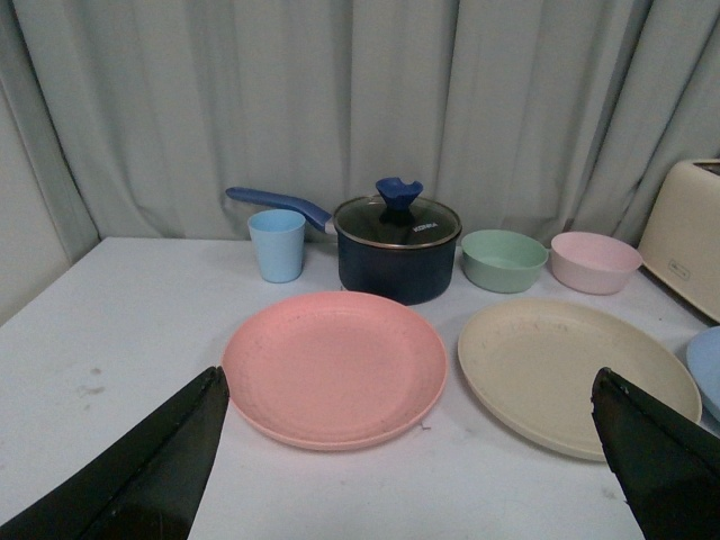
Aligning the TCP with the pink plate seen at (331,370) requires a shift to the left.
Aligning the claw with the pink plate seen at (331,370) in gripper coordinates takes 3.8 cm to the left and 24.8 cm down.
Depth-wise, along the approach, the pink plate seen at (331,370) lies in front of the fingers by 27.8 cm.
